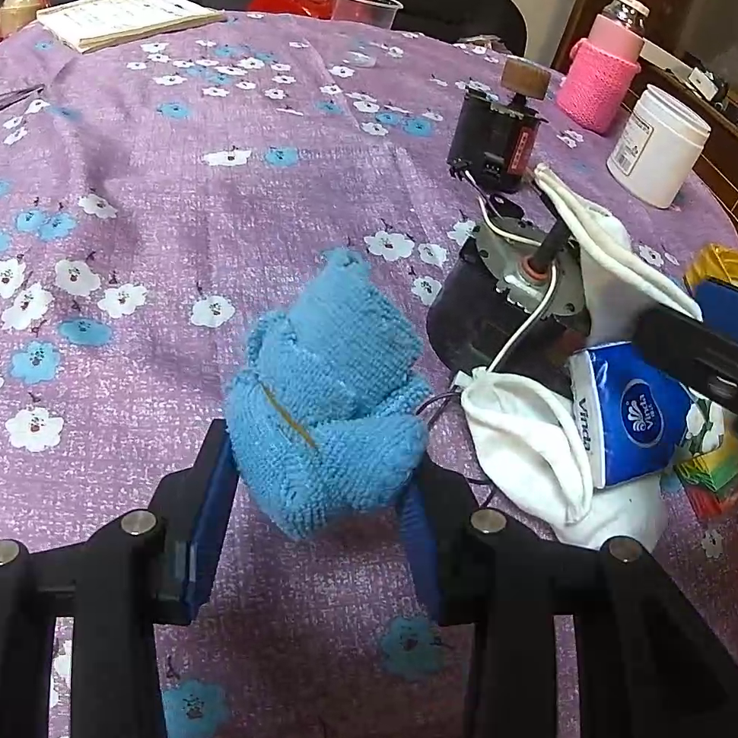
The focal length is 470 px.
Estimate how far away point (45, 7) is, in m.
0.89
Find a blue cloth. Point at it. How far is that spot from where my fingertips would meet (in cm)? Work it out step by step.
Where the fingertips would meet: at (311, 431), depth ≈ 13.1 cm
Blue cloth: at (325, 431), depth ≈ 9.4 cm
Forward = object depth − fingertip depth = 9.4 − 13.1 = -3.7 cm
Right of the fingertips ≈ 0.3 cm
Down from the fingertips ≈ -1.0 cm
Distance = √(forward² + right² + down²) = √((-3.7)² + 0.3² + (-1.0)²) = 3.8 cm
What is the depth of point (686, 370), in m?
0.10
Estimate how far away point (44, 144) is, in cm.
25.4
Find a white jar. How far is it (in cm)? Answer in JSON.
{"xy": [663, 135], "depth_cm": 32.9}
